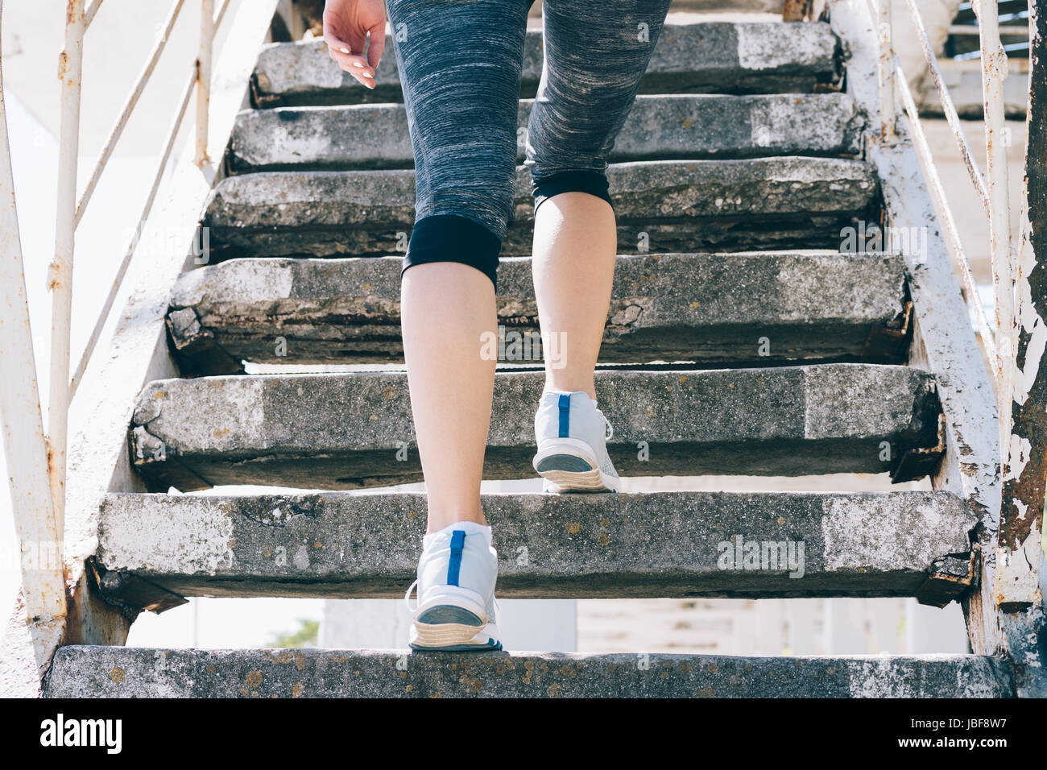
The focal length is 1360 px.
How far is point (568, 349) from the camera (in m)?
1.625
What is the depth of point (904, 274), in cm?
198.2
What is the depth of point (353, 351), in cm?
211.4
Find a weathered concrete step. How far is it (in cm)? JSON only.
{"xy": [508, 676], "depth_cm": 149.5}
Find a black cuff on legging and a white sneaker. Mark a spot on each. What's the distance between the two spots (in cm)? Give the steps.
Black cuff on legging: pixel (453, 244), depth ~ 142.1 cm
White sneaker: pixel (456, 592), depth ~ 139.0 cm
Gap across the image ~ 35.8 cm
Depth gap = 142.1 - 139.0 = 3.1 cm
Straight-line distance = sqrt(gap across the image**2 + depth gap**2) = sqrt(35.8**2 + 3.1**2) = 35.9 cm
